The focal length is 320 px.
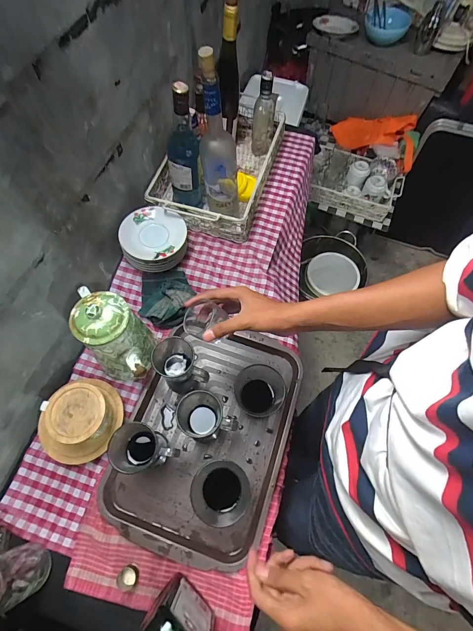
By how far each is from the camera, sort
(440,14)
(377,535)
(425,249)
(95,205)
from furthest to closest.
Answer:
(425,249)
(440,14)
(95,205)
(377,535)

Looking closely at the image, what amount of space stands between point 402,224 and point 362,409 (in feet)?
5.02

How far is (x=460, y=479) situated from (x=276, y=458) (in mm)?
428

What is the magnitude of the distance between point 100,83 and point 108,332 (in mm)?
439

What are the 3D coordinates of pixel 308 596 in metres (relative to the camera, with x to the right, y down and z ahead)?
(0.078, 0.302, 0.341)

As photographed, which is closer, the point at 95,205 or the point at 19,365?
the point at 19,365

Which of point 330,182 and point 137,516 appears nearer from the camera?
point 137,516

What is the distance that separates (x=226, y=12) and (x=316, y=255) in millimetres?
904

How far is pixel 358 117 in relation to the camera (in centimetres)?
147.1

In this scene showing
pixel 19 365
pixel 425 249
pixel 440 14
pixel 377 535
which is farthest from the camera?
pixel 425 249

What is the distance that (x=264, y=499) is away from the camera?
593mm

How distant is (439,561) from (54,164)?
2.242ft

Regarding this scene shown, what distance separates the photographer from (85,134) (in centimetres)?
55.4

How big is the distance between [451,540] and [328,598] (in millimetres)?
162

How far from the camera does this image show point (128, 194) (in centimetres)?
73.3

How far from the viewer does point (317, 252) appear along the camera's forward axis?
54.37 inches

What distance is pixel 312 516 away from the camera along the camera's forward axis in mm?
558

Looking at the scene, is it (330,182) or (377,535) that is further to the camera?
(330,182)

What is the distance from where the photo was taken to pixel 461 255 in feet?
1.18

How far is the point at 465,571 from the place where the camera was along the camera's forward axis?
0.24 meters

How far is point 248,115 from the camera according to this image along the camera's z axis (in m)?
0.93

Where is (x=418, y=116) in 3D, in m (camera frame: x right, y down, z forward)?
(0.790, -0.861, 1.375)

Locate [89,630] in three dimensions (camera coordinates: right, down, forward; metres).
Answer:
(-0.240, 0.514, 0.518)
